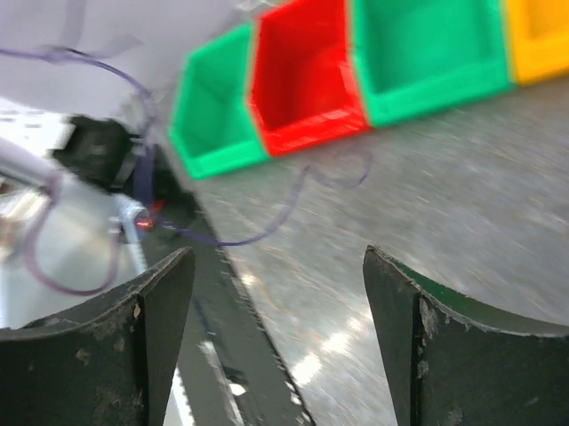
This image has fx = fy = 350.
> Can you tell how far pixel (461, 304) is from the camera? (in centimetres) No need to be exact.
Roughly 8 centimetres from the viewpoint.
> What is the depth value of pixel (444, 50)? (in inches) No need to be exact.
14 inches from the camera.
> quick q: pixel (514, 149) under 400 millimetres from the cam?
Yes
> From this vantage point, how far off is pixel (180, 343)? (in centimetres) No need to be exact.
Depth: 13 centimetres.
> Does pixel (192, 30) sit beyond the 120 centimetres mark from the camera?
No
